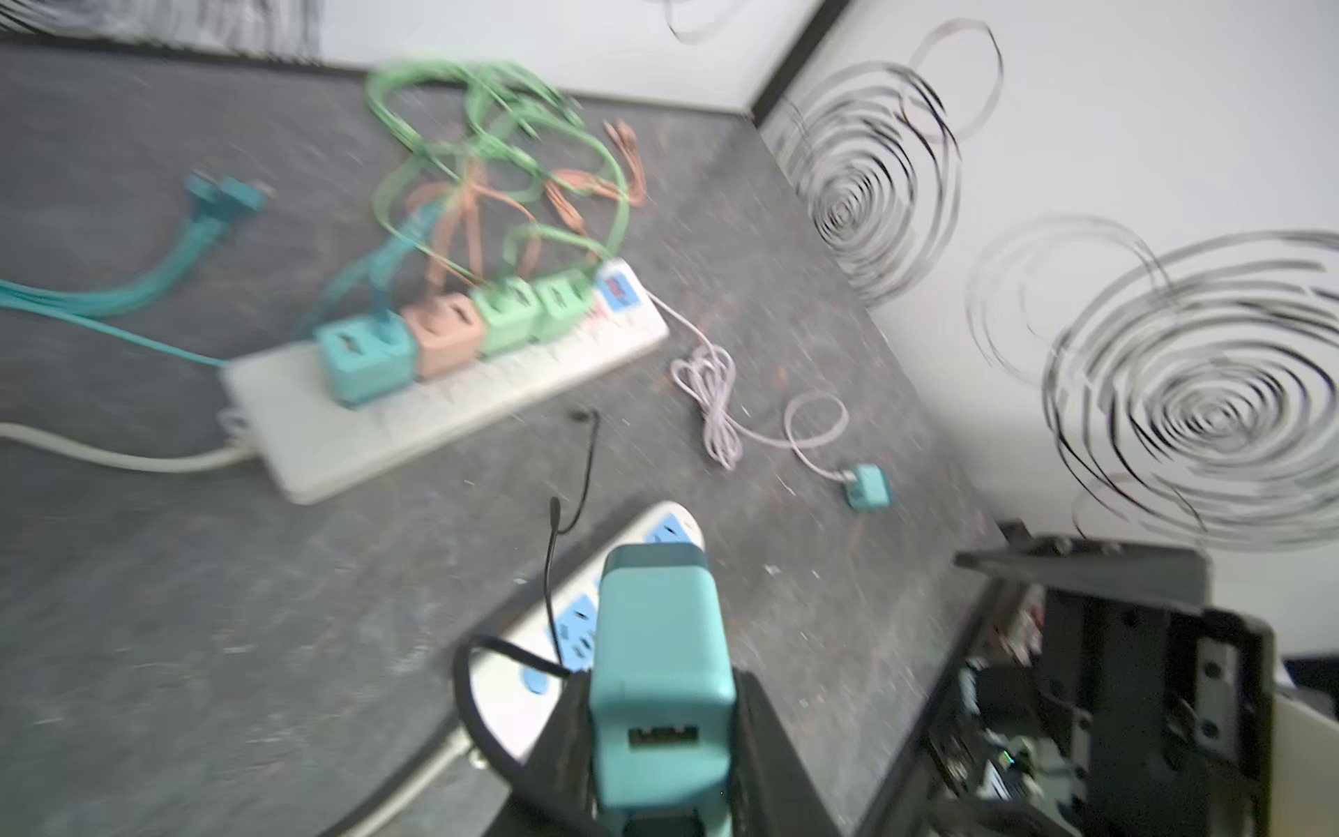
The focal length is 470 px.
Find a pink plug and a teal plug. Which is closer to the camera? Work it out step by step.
Pink plug: at (443, 323), depth ≈ 27.3 cm
Teal plug: at (369, 350), depth ≈ 24.5 cm
Comparison: 24.5 < 27.3
Closer: teal plug
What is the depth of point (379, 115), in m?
0.40
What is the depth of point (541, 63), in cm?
52.0
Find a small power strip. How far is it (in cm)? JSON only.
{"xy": [328, 446], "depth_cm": 26.1}
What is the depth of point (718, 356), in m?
0.49
